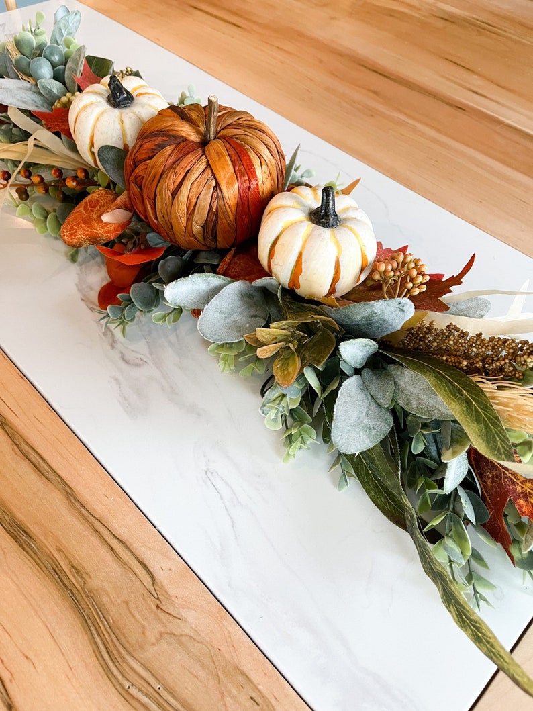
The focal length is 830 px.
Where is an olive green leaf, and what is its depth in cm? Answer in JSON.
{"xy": [462, 402], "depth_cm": 52.0}
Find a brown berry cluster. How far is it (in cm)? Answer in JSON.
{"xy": [399, 276], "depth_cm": 59.9}
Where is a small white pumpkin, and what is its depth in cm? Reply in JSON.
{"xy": [316, 242], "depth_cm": 58.2}
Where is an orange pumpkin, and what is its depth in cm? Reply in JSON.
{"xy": [204, 175], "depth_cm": 60.2}
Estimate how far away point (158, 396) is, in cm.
66.5
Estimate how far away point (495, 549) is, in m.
0.582
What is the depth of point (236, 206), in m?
0.618
